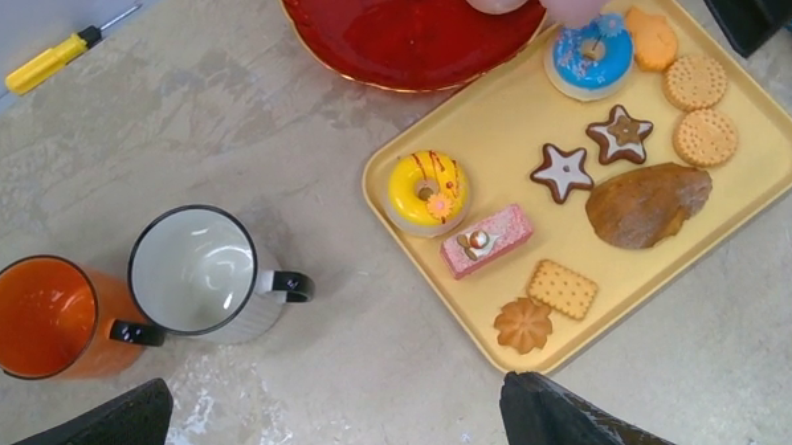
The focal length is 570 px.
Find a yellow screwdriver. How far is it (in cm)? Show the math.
Location: (58, 58)
Edges: (10, 88), (139, 2)
Size in the image = sqrt((139 - 10)^2 + (88 - 2)^2) = 155 px
Real size ≈ 14.4 cm
Distance from the camera = focal length * real size / size in the image = 570 * 14.4 / 155 = 53.0 cm
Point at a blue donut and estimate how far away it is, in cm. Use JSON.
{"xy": [592, 56], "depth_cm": 44.7}
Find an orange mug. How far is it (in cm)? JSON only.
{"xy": [49, 315], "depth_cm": 45.4}
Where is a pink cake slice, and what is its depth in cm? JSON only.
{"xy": [486, 243], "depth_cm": 41.4}
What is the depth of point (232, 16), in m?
0.514
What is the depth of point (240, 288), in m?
0.470
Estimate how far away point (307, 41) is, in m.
0.461
